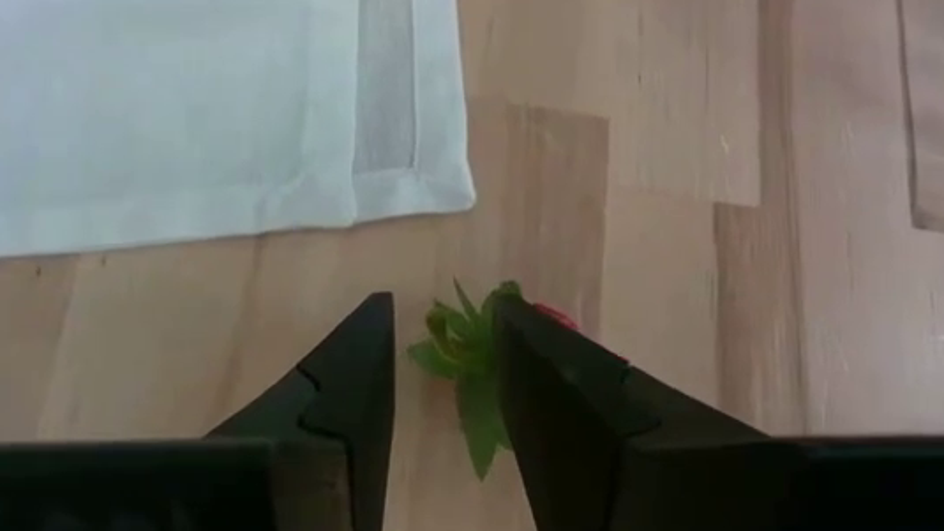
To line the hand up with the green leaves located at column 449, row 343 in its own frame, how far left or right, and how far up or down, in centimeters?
Right: 0.1 centimeters and down: 2.4 centimeters

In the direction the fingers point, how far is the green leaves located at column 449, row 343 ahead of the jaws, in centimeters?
3.0 centimeters

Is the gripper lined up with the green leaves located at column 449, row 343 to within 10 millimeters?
No

